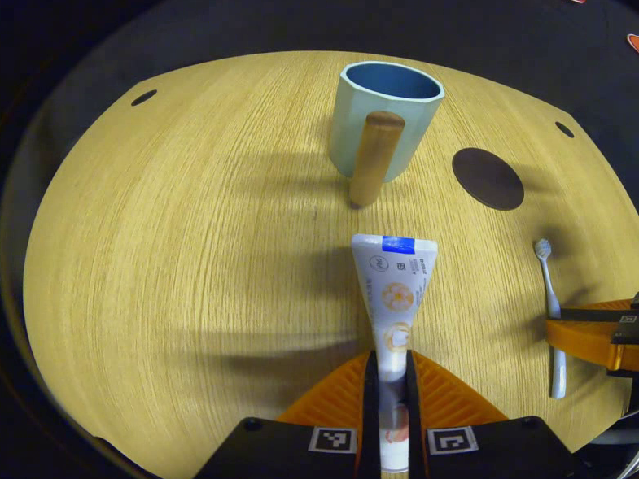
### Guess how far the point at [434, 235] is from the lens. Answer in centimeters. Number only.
20.3

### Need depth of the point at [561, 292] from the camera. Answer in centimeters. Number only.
17.1

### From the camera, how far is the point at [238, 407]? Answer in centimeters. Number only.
14.6

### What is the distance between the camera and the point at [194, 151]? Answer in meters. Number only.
0.256

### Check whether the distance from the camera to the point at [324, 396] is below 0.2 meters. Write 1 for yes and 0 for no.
1

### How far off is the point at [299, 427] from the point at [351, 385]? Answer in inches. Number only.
1.7

